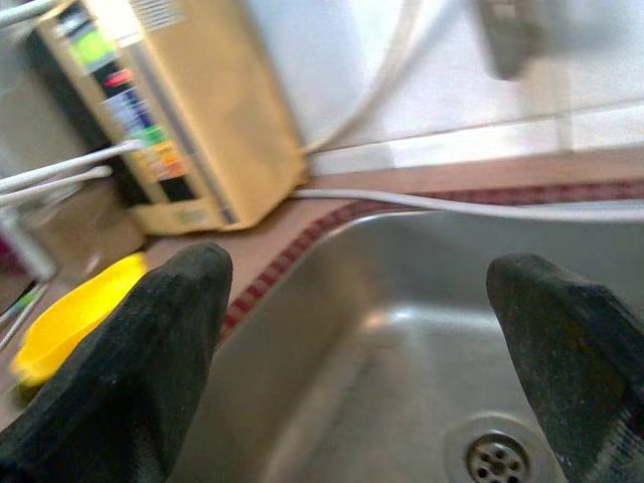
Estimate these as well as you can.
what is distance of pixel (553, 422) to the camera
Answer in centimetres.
I'd estimate 7.6 centimetres.

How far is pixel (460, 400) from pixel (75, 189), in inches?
My estimate is 19.4 inches.

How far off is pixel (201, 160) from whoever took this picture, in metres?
Around 0.411 metres.

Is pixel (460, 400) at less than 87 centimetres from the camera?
yep

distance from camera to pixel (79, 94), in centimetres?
I'd say 44.7 centimetres.

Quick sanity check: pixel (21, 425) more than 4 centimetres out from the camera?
yep

